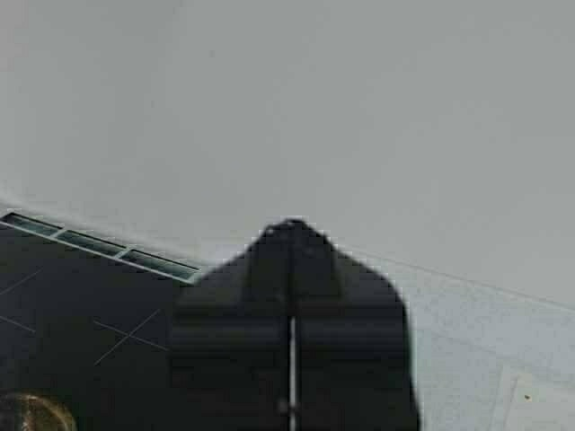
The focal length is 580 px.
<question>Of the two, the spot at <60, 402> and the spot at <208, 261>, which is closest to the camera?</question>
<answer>the spot at <60, 402></answer>
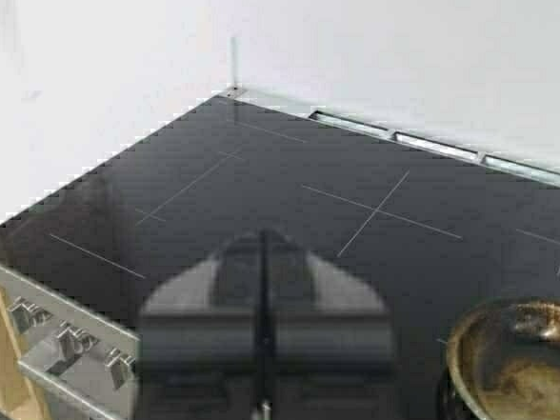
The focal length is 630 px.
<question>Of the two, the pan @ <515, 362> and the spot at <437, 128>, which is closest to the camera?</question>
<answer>the pan @ <515, 362></answer>
